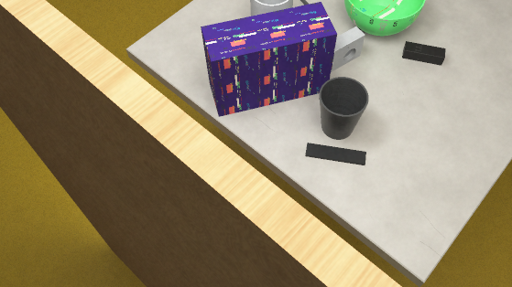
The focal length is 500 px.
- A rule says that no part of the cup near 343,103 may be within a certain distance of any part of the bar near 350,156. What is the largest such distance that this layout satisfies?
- About 0.7 inches.
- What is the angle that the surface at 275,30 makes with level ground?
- About 0 degrees.
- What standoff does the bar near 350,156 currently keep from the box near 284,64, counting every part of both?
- About 4.0 inches.
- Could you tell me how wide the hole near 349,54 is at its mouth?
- About 1.2 inches.
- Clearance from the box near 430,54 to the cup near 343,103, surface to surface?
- About 7.2 inches.
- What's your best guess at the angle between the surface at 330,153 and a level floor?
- About 1 degree.
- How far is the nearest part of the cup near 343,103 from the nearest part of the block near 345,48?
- About 3.5 inches.
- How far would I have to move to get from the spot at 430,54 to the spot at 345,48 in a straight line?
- About 6.7 inches.
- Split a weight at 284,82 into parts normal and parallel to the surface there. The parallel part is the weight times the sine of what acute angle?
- About 90 degrees.
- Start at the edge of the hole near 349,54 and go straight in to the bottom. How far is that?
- About 0.4 inches.
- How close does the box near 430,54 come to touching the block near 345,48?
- About 3.3 inches.
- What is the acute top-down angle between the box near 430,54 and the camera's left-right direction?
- About 15 degrees.
